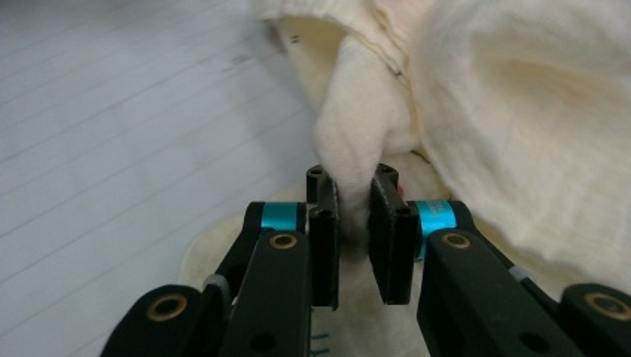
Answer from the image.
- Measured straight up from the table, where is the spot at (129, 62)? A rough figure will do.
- 0 cm.
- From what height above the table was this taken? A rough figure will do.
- 11 cm.
